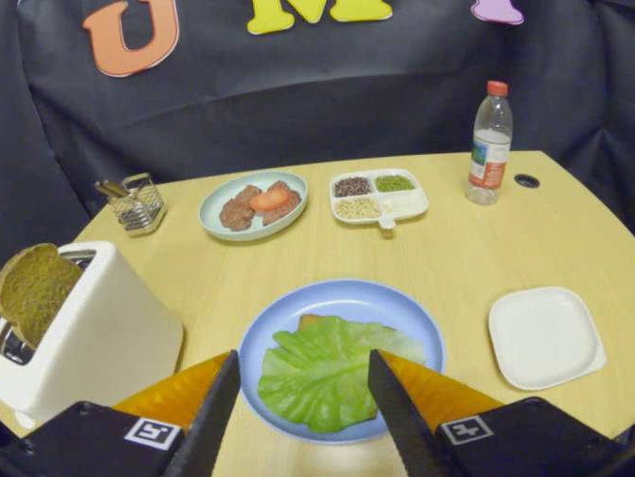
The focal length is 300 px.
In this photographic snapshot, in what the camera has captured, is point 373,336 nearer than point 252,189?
Yes

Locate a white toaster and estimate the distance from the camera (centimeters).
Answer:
[97,340], 17.6 centimeters

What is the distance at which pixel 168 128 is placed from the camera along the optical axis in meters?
0.69

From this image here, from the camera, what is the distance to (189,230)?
515 millimetres

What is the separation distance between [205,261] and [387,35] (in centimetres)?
69.0

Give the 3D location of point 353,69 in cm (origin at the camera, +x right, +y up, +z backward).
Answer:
(8.8, 45.8, -61.1)

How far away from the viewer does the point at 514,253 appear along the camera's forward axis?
14.38 inches

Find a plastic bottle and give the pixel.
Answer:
(490,145)

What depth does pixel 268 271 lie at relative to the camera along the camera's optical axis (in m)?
0.41

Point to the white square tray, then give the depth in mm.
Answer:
(542, 337), 245 mm

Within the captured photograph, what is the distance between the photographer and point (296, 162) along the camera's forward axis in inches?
30.61

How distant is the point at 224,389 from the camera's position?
110 mm

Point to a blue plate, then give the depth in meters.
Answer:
(350, 300), 0.334 meters

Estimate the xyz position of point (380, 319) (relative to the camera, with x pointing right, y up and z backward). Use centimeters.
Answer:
(6.7, -10.0, -30.9)

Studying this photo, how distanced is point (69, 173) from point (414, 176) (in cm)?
103.1

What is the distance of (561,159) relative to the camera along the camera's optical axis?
69.2 cm

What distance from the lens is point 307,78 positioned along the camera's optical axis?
0.63 meters

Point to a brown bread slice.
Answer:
[33,288]

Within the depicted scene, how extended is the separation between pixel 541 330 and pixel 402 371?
0.26 metres

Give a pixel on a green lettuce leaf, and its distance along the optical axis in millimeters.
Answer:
(322, 373), 252 millimeters

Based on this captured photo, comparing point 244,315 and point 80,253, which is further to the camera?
point 244,315

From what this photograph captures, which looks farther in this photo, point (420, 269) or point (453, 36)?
point (453, 36)

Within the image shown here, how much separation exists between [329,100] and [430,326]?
2.050 ft
